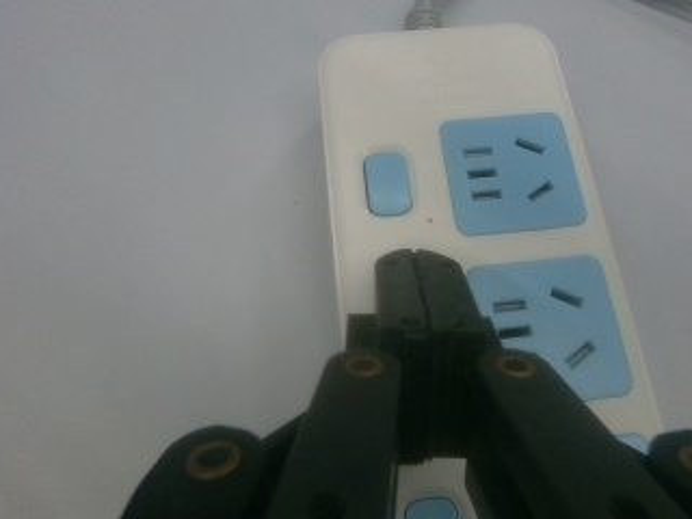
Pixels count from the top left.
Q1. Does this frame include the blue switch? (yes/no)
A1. yes

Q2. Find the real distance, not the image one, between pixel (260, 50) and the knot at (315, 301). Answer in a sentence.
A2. I can't tell, because I don't see any knot.

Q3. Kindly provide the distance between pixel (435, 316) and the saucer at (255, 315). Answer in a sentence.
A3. This photo doesn't show any saucer.

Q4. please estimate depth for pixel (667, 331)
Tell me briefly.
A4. 5.4 inches.

